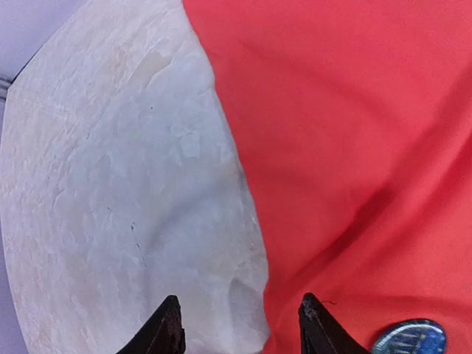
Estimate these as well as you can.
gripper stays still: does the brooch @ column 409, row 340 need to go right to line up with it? No.
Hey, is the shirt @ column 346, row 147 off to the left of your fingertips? No.
